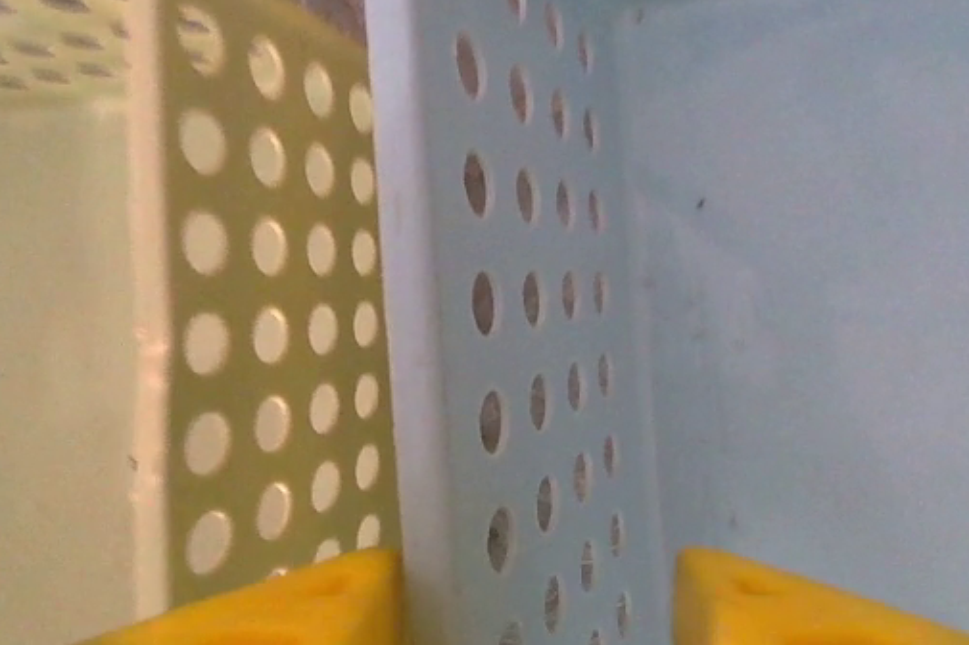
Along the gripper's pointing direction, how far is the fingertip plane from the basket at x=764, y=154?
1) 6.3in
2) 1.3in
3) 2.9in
3
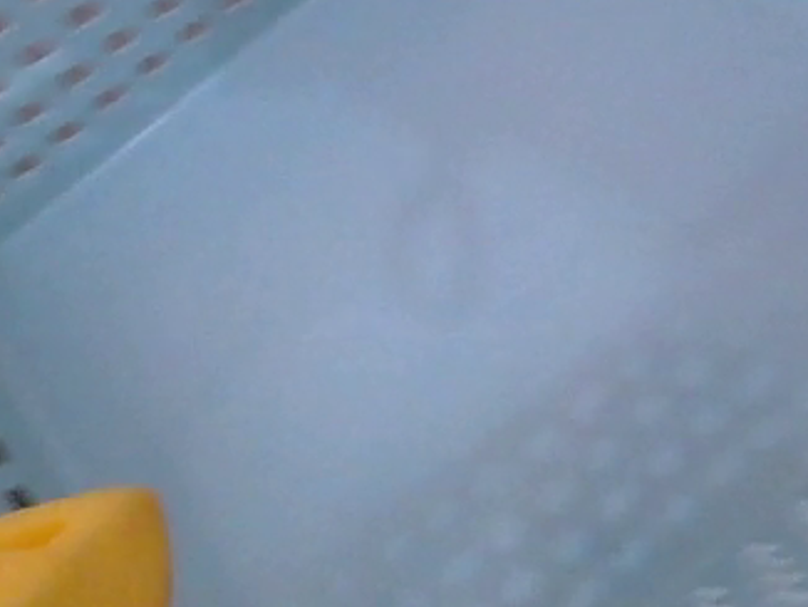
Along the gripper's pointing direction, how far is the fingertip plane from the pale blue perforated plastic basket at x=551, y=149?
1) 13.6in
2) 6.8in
2
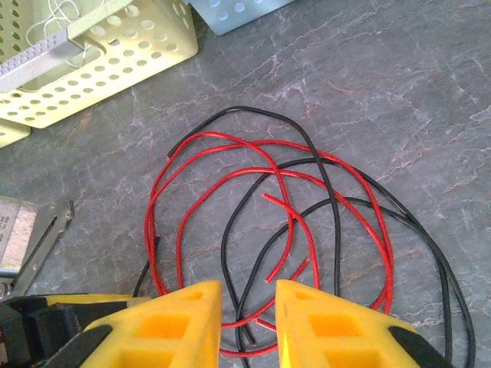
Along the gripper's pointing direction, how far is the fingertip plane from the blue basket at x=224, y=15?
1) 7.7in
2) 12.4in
1
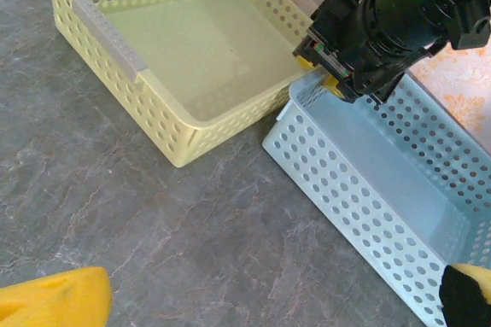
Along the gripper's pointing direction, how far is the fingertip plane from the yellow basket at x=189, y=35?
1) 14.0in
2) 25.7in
1
